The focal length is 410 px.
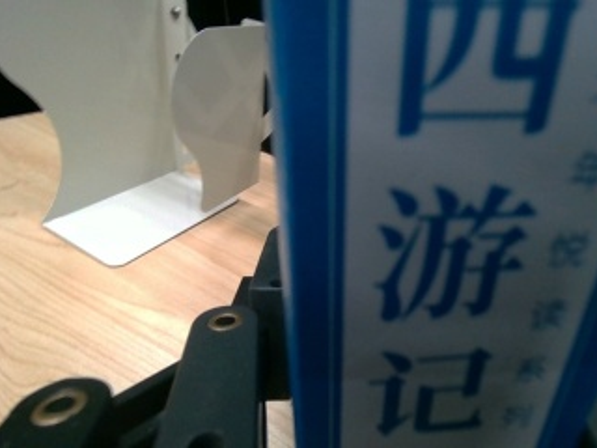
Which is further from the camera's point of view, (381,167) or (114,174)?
(114,174)

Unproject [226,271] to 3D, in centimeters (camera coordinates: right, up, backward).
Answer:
(-5.2, -3.5, -30.5)

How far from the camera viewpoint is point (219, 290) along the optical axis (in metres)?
0.288

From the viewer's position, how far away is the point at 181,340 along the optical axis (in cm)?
24.9

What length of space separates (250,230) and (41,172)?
21.4 cm

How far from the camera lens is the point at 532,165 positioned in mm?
38

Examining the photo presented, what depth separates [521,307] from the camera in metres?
0.046

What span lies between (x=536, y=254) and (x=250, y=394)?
45mm

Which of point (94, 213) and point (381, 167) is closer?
point (381, 167)

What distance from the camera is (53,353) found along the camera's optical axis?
0.771 feet

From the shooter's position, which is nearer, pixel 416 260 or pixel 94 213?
pixel 416 260

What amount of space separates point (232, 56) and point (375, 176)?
10.90 inches

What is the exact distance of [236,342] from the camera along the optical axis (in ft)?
0.244

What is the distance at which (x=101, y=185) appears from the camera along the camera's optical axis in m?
0.361

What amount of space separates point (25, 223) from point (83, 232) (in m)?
0.048

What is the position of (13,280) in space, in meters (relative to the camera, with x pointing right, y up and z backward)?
(-0.185, -0.037, -0.280)

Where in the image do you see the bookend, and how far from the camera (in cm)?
(112, 140), 35.5 cm

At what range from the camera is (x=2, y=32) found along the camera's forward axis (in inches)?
10.56
